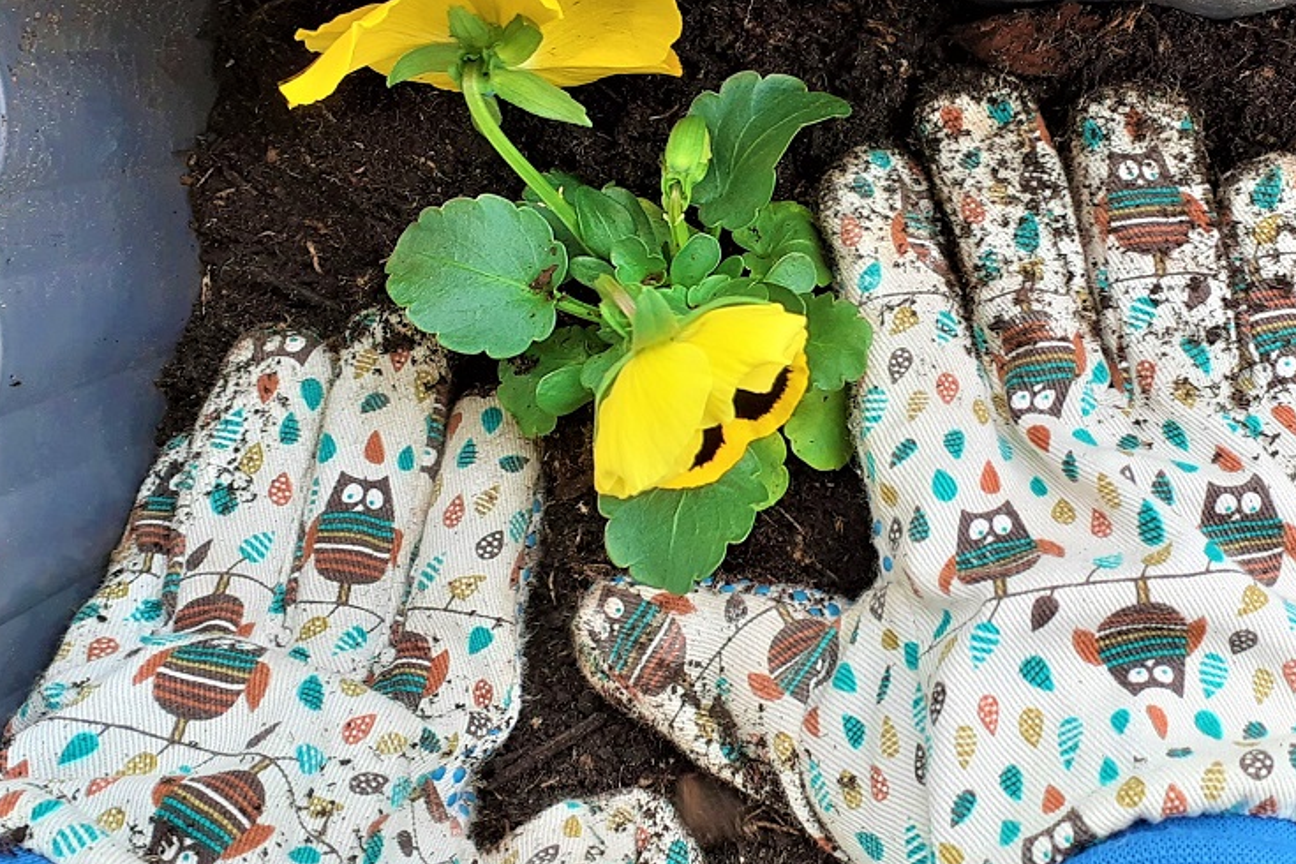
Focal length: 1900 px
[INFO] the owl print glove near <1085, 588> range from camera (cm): 41
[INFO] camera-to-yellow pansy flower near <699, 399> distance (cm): 35
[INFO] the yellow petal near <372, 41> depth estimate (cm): 36
